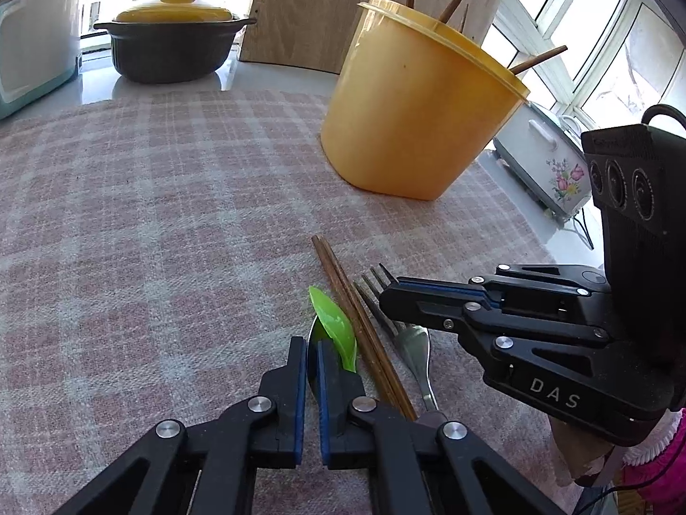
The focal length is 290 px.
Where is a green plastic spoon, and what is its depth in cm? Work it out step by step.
Pixel: (335, 326)
Edge pixels: (317, 287), (356, 363)
Size in the image = √((356 − 317)² + (363 − 287)²) = 85 px
Physical size ≈ 4.1 cm
Depth = focal length × physical size / size in the image = 290 × 4.1 / 85 = 14.0 cm
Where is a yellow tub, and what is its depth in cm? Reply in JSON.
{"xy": [413, 109], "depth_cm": 16.0}
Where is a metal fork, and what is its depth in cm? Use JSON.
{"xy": [408, 338], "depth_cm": 15.4}
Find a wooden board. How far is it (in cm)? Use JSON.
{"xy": [303, 19], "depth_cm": 32.2}
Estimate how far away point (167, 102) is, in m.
0.222
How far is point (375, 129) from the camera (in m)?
0.182
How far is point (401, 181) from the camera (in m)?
0.221
